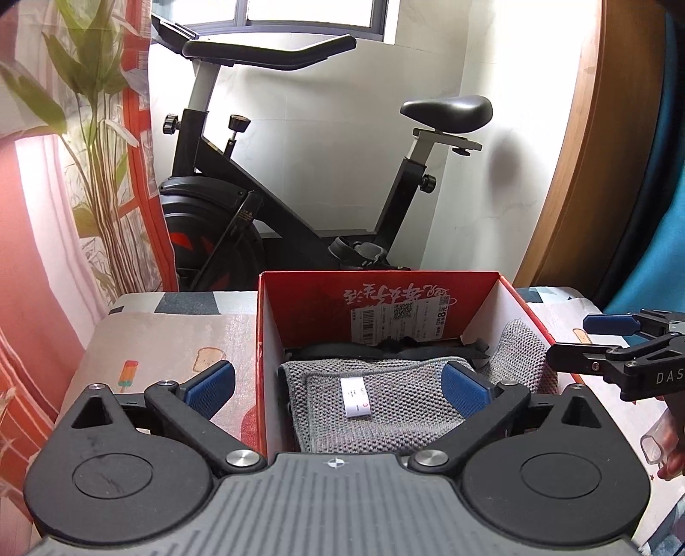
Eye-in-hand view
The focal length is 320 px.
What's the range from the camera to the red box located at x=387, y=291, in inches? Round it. About 15 in.
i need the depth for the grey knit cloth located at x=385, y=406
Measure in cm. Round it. Estimated at 26 cm.
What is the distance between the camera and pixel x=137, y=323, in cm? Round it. Depth: 42 cm.
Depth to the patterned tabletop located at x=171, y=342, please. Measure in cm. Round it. 40 cm from the camera.
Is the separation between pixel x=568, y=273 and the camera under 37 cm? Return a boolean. False
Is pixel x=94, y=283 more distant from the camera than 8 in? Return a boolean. True
